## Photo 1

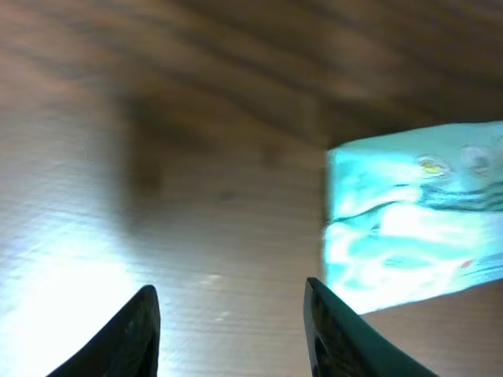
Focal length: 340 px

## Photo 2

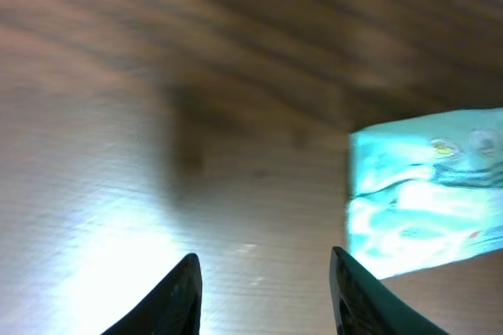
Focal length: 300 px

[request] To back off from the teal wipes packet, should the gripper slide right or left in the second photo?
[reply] Left.
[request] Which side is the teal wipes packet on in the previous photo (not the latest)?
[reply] Right.
